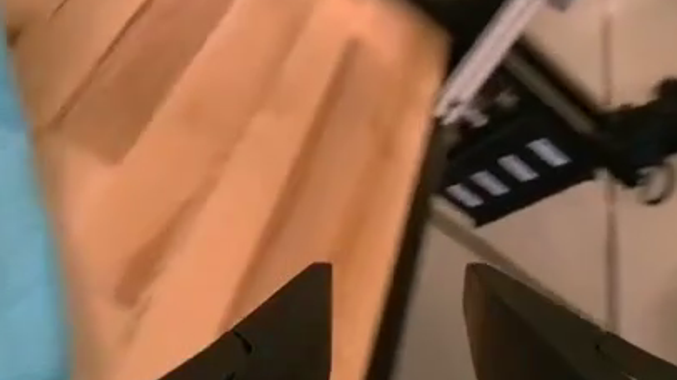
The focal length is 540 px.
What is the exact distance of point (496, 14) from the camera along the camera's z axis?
1.601 feet

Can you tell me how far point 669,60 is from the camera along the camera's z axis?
135.71 inches

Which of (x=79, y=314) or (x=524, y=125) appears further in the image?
(x=524, y=125)

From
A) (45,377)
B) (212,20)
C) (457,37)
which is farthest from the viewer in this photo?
(457,37)

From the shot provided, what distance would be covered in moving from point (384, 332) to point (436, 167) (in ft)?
0.504

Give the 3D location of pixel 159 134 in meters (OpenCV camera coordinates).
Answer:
(-0.103, -0.032, 0.316)

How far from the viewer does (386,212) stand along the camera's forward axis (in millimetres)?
390

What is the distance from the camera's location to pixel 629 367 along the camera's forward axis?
0.063m

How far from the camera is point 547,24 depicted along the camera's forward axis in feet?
8.730

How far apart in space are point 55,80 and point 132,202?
0.256ft

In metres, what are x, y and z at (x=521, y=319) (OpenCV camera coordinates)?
(0.027, 0.019, 0.078)

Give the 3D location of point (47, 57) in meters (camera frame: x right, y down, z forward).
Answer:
(-0.158, -0.072, 0.298)

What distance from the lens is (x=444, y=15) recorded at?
51.4cm

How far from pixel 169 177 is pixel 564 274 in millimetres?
1912

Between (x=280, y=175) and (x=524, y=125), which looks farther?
(x=524, y=125)

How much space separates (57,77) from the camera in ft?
0.973

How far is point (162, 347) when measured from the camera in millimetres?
270

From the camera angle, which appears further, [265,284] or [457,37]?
[457,37]

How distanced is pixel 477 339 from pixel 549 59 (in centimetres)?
56.2

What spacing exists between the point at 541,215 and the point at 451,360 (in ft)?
2.610

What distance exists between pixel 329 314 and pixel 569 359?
41mm

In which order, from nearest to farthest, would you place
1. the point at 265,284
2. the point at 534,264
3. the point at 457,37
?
1. the point at 265,284
2. the point at 457,37
3. the point at 534,264

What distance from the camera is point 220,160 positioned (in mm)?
332
